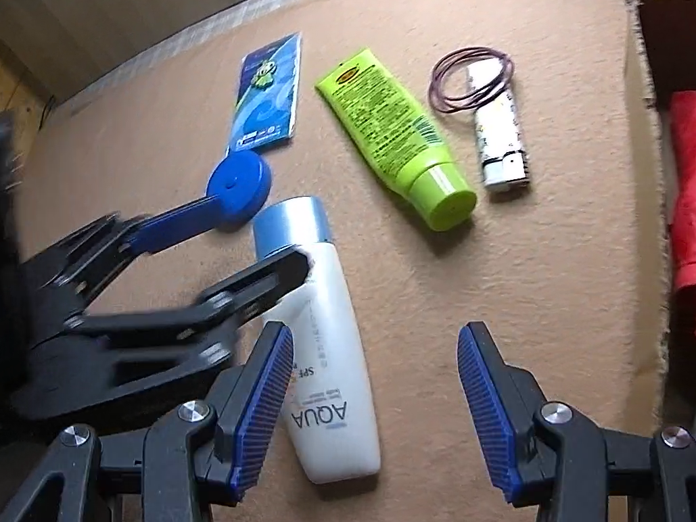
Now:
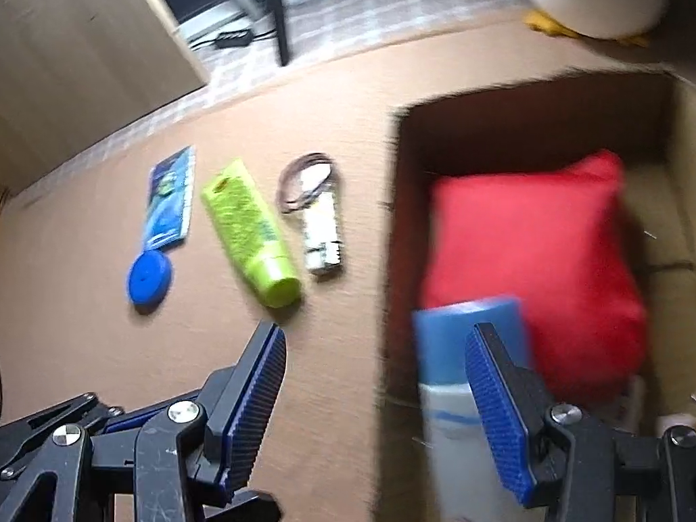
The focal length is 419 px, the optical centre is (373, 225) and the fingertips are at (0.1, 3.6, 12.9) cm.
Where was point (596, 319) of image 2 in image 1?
out of view
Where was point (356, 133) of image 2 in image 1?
[528, 31]
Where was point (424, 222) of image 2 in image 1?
[670, 137]
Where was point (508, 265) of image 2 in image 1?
out of view
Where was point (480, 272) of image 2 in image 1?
out of view
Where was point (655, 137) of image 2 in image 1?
out of view
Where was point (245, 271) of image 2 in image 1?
[392, 180]
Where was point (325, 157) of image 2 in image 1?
[494, 52]
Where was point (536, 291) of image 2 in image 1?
out of view
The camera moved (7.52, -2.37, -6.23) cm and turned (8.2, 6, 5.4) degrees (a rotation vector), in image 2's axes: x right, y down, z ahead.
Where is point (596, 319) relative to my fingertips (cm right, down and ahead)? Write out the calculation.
In image 1: out of view, so can't triangulate
Depth by eye ≈ 14.6 cm
Right of the camera ≈ 8.8 cm
Down from the camera ≈ 3.7 cm
Offset = (right, down, depth) - fingertips = (8.8, 3.7, 14.6) - (0.1, 3.6, 12.9) = (8.7, 0.1, 1.7) cm
If I closed now, would that point be between the fingertips? no
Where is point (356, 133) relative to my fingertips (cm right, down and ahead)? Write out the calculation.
In image 1: (528, 31)
Lens distortion: too large to triangulate
Depth by eye ≈ 31.9 cm
Right of the camera = (x - centre x) × depth / focal length = (356 - 373) × 31.9 / 419 = -1.3 cm
Down from the camera = (y - centre y) × depth / focal length = (133 - 225) × 31.9 / 419 = -7.0 cm
Offset = (right, down, depth) - fingertips = (-1.3, -7.0, 31.9) - (0.1, 3.6, 12.9) = (-1.4, -10.6, 19.0) cm
If I closed now, would that point be between the fingertips? no
